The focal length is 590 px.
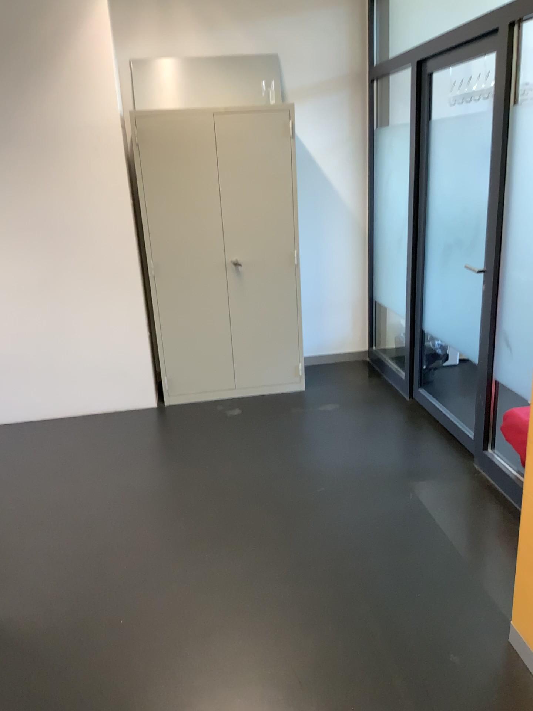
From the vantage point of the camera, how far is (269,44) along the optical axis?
13.2 feet

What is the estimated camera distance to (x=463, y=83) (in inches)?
131

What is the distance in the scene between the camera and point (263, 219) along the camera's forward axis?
384 cm

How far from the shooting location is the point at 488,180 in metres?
2.65

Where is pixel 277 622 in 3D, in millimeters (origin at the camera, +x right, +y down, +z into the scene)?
(44, 975, 2105)

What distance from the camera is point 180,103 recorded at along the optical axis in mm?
4078

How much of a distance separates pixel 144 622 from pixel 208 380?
6.98ft

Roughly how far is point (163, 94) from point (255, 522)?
2.94m

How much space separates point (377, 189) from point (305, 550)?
2844mm

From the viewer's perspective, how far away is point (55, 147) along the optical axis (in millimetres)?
3543

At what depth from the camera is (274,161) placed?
3.74m

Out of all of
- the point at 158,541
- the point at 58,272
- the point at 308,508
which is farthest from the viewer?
the point at 58,272

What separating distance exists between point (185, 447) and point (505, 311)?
6.21 ft

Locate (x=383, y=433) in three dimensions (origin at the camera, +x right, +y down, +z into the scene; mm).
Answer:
(696, 506, 3500)

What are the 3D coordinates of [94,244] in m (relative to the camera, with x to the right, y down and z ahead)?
(-1.08, -0.65, 3.74)

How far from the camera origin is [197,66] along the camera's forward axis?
159 inches

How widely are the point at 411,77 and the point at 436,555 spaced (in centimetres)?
252

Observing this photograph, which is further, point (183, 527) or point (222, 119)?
point (222, 119)

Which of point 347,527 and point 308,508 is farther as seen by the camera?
point 308,508

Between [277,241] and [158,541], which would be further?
[277,241]

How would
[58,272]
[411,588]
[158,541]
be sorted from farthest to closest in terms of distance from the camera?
[58,272]
[158,541]
[411,588]

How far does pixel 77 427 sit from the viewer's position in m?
3.82

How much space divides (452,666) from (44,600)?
4.93 feet
